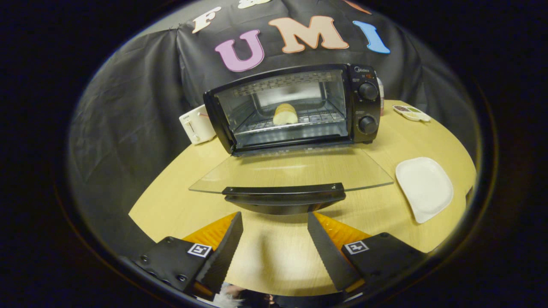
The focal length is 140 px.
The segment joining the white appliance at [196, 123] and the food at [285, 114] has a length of 423 mm.
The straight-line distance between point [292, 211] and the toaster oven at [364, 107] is 247 mm.
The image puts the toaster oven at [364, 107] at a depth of 216 mm.
